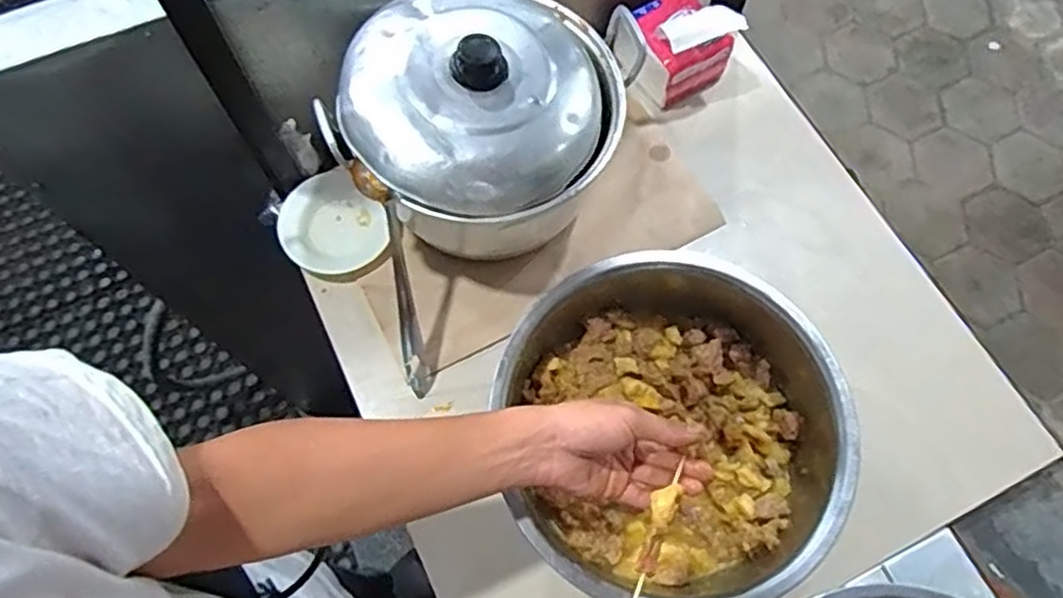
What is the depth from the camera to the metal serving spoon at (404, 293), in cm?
65.5
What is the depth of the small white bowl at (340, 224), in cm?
75.0
